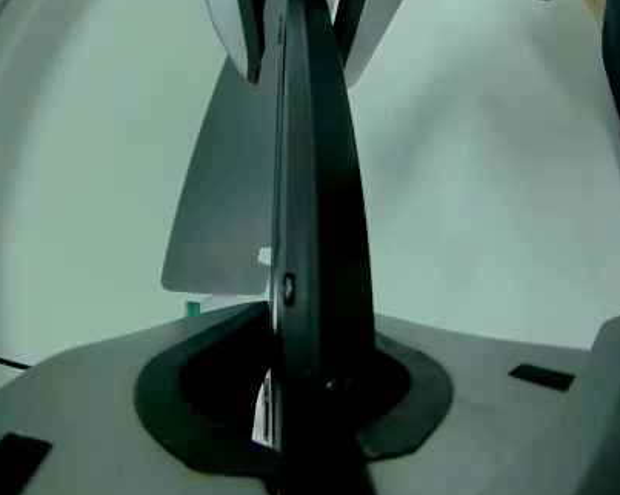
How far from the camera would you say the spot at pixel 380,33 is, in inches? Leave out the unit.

3.5

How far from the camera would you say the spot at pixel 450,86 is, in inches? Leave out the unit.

11.2

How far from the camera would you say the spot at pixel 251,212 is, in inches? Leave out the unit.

19.3

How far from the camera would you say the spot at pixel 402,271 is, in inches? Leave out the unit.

13.2

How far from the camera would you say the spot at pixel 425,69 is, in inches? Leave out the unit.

12.4

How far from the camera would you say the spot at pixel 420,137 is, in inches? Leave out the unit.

12.8

